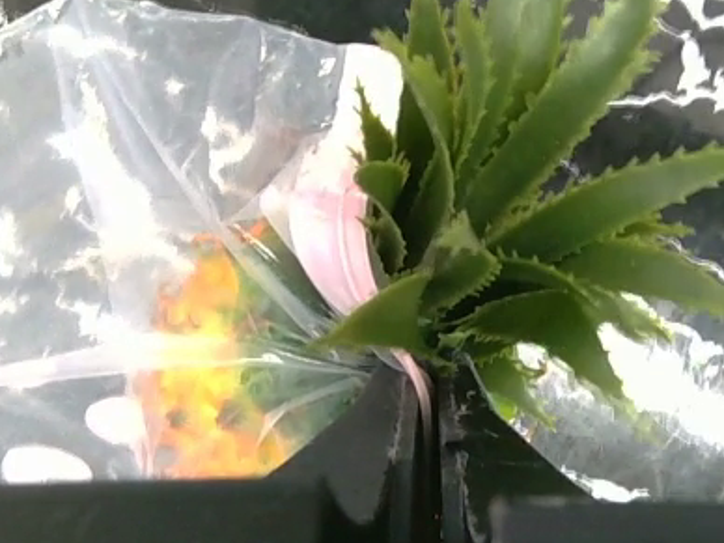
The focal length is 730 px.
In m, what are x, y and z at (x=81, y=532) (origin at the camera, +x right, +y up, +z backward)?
(-0.013, -0.012, -0.035)

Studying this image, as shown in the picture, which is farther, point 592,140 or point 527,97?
point 592,140

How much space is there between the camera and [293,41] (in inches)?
11.01

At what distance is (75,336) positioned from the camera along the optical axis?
26.9cm

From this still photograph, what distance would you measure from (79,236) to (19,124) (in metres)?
0.051

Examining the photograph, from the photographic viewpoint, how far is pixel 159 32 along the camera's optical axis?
0.932 feet

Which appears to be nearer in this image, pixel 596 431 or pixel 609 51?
pixel 609 51

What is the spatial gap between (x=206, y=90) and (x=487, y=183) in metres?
0.185

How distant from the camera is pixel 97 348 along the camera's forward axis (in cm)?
26.2

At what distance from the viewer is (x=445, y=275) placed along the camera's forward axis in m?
0.127

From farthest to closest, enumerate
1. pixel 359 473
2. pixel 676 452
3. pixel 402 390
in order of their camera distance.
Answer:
pixel 676 452 → pixel 402 390 → pixel 359 473

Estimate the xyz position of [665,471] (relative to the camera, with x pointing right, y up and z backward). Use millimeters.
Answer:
(116, -77, -267)

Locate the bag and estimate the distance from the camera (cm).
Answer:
[30, 176], 28.5 cm

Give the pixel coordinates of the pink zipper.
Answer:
[333,237]

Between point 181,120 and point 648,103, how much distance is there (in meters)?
0.177

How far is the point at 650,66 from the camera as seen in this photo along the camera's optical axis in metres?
0.271

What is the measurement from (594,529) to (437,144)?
92mm

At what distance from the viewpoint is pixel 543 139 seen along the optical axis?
12.0 cm

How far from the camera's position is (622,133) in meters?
0.271
